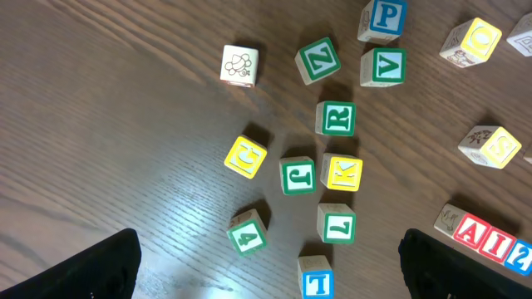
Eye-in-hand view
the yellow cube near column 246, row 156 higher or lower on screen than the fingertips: Higher.
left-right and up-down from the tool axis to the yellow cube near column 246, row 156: Left by 19 millimeters; down by 41 millimeters.
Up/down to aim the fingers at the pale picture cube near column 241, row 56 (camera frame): Up.
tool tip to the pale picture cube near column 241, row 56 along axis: 177 millimeters.
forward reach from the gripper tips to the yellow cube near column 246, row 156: 147 millimeters.
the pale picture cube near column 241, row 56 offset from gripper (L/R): Left by 23 millimeters.
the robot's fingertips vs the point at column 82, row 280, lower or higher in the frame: Higher.
